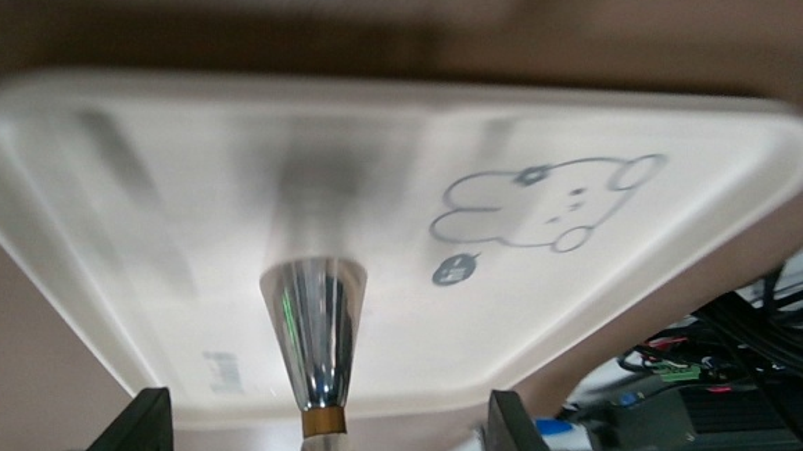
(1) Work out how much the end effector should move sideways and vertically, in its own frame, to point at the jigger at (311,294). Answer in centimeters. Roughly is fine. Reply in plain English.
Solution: Aligning the claw with the jigger at (311,294) in the gripper's own frame takes 1 centimeter to the left and 3 centimeters up.
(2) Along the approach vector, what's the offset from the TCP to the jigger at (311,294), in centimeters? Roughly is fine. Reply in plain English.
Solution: Moving straight along its axis, the tool tip reaches the level of the jigger at (311,294) after 3 centimeters.
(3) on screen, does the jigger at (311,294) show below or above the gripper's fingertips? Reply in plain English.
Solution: In the 2D image, the jigger at (311,294) is above the gripper's fingertips.
